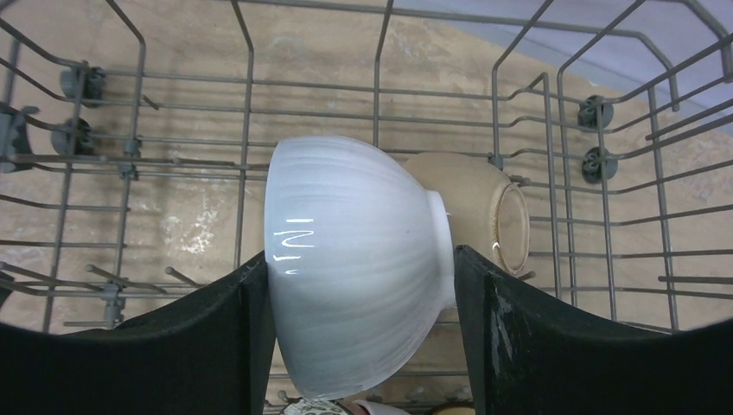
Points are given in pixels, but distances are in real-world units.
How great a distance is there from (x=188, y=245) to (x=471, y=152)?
273 mm

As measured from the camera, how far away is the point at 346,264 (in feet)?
0.409

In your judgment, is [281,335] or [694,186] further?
[694,186]

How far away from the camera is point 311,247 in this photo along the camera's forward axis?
12.3cm

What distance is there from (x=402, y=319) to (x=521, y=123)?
11.90 inches

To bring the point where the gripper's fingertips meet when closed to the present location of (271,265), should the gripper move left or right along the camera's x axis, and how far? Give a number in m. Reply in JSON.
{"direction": "left", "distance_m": 0.031}

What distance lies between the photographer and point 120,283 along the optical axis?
0.278 m

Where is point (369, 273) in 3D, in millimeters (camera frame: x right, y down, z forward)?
(-1, 20, 127)

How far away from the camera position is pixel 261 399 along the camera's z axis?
0.364 ft

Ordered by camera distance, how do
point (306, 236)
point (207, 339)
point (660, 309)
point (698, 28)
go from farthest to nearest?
1. point (660, 309)
2. point (698, 28)
3. point (306, 236)
4. point (207, 339)

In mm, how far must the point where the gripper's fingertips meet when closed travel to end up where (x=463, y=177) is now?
104

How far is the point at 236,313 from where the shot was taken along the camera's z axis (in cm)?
9.1

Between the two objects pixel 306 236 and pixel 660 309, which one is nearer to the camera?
pixel 306 236

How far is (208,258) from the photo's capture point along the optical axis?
324mm

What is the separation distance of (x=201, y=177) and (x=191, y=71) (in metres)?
0.101

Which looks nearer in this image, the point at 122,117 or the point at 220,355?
the point at 220,355

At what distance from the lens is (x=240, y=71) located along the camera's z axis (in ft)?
1.144

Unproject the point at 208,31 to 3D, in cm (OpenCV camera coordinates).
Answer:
(-15.5, -17.1, 34.9)

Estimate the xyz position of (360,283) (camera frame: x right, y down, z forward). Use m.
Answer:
(-0.004, 0.023, 0.126)

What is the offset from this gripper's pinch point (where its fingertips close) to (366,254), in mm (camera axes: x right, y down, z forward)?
(-1, -1, -23)

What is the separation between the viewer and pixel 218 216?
33.0 centimetres

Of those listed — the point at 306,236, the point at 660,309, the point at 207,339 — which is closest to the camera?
the point at 207,339

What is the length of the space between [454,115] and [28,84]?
0.383 meters

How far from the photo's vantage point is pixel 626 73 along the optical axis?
39.1cm

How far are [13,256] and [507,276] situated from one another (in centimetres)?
39.1

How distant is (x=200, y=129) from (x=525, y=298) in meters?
0.328

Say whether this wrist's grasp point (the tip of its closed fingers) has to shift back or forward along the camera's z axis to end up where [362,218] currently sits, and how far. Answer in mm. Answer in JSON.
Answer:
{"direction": "back", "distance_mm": 21}
